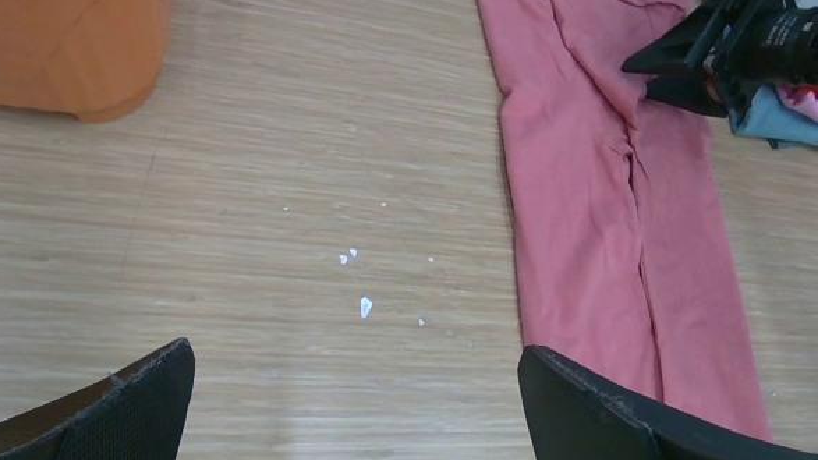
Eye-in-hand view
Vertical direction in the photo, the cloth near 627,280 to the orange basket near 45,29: up.
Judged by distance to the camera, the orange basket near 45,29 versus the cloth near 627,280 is closer.
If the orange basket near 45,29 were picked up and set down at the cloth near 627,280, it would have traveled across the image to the right.
